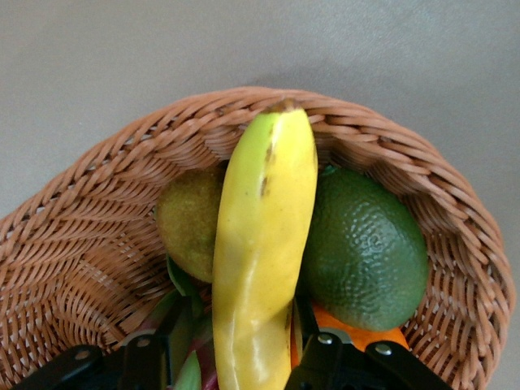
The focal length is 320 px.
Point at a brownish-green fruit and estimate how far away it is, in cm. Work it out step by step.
Location: (189, 227)
Edge pixels: (180, 267), (192, 170)
Size in pixels = sqrt((192 - 180)^2 + (267 - 170)^2) = 98 px
Actual size: about 5.4 cm
Distance = focal length * actual size / size in pixels = 320 * 5.4 / 98 = 17.6 cm
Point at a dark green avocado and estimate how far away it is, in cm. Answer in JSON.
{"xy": [366, 248], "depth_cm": 13.8}
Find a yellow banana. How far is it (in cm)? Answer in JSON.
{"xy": [260, 243], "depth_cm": 12.3}
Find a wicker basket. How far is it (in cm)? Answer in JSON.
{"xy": [81, 227], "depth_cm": 18.8}
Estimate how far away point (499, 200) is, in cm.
19.8
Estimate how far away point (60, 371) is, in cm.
9.7
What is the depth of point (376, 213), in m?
0.140
